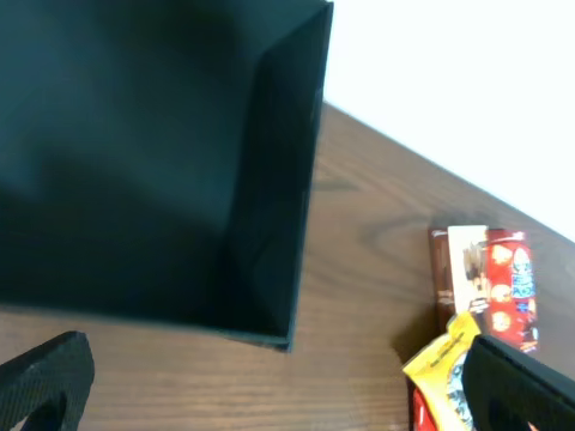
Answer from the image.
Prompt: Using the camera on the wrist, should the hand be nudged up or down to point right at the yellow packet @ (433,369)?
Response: Down.

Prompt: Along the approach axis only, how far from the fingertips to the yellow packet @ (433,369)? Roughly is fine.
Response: 17 cm.

